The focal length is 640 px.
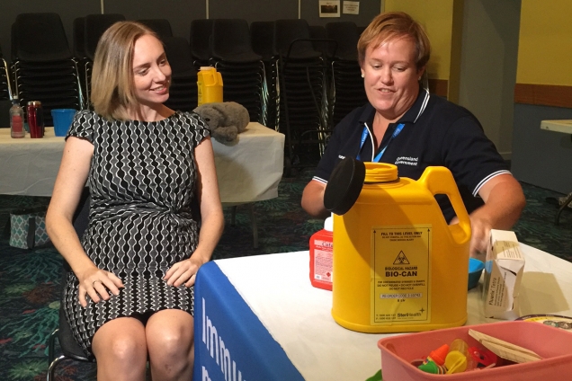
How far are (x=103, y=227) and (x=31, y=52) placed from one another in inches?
158

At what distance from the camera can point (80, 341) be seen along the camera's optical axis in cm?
153

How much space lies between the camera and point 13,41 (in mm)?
5176

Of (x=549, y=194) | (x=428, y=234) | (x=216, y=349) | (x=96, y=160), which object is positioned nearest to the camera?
(x=428, y=234)

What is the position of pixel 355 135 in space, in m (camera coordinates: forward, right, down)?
(1.75, 0.19, -0.15)

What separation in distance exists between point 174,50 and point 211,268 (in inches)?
174

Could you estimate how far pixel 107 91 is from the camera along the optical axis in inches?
73.6

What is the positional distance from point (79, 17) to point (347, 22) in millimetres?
2505

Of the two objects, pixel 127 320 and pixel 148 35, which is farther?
pixel 148 35

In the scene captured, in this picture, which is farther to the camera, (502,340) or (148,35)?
(148,35)

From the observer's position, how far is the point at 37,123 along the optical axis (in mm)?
2973

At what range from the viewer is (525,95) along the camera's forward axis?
5281 mm

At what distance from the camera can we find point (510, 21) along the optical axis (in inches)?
242

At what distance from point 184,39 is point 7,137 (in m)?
2.70

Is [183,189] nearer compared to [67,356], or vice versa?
[67,356]

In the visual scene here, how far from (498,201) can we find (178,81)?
4.32m

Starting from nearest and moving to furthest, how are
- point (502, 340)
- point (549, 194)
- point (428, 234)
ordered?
point (502, 340), point (428, 234), point (549, 194)

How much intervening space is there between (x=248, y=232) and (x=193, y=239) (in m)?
2.17

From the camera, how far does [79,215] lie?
6.02 ft

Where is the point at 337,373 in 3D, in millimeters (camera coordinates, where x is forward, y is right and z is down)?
(819, 66, 234)

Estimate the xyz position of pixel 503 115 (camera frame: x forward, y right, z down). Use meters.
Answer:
(6.29, 2.13, -0.74)

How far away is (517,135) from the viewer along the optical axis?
547 centimetres

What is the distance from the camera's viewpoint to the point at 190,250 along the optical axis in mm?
1778
